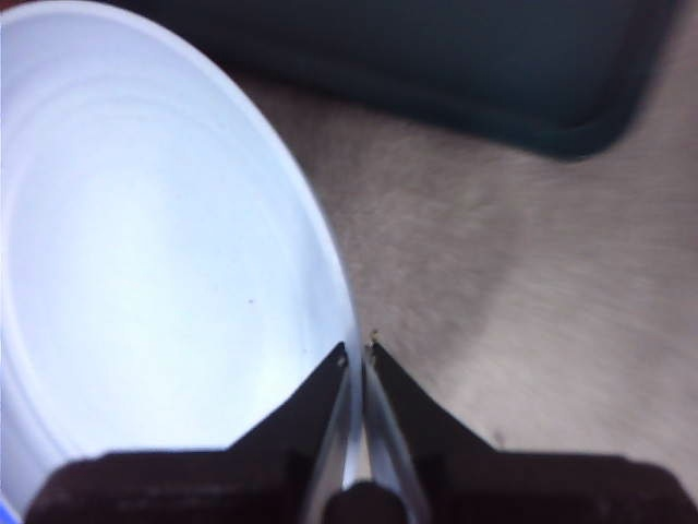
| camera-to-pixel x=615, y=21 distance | 18.7 cm |
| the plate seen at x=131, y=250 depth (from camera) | 17.8 cm |
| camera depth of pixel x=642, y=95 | 18.7 cm |
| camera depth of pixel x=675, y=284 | 19.3 cm |
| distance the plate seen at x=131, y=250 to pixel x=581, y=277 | 17.4 cm |
